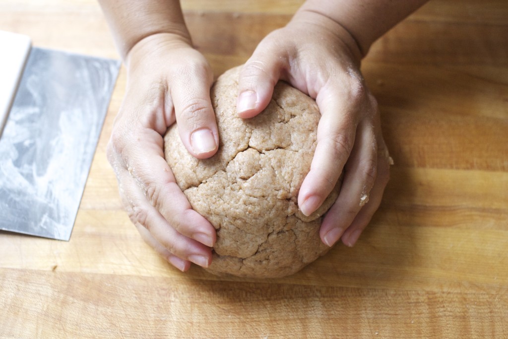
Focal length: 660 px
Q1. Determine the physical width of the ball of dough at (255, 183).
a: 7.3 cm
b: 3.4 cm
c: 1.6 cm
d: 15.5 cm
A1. d

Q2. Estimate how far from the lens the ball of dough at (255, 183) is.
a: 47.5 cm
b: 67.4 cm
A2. a

